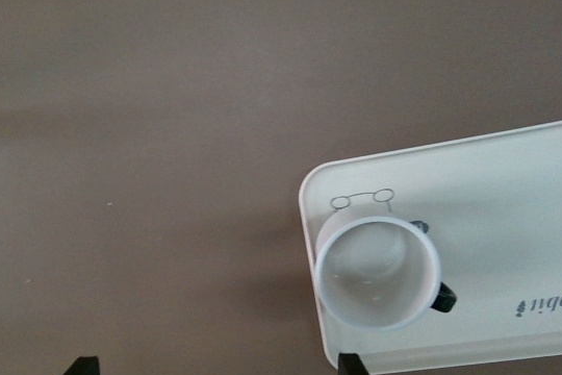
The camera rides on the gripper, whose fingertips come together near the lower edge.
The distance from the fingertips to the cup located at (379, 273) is 27.0 cm.
